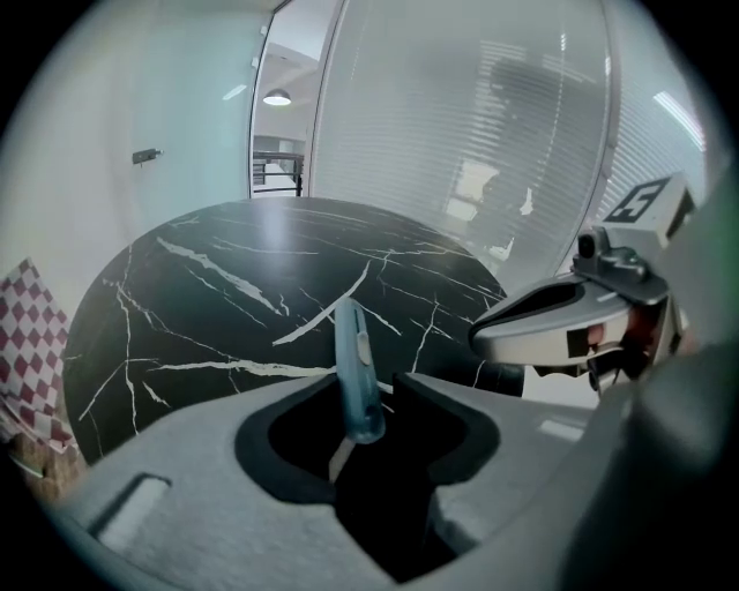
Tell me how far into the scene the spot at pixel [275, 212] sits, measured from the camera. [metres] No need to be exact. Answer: approx. 0.38 metres
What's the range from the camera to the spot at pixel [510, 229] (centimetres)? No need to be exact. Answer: approx. 42 centimetres
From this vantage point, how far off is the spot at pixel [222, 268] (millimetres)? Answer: approx. 180 millimetres
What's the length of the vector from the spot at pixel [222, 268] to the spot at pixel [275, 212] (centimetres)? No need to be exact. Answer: approx. 27 centimetres
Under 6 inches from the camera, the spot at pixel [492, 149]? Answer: nope
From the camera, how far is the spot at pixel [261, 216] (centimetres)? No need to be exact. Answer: approx. 35 centimetres
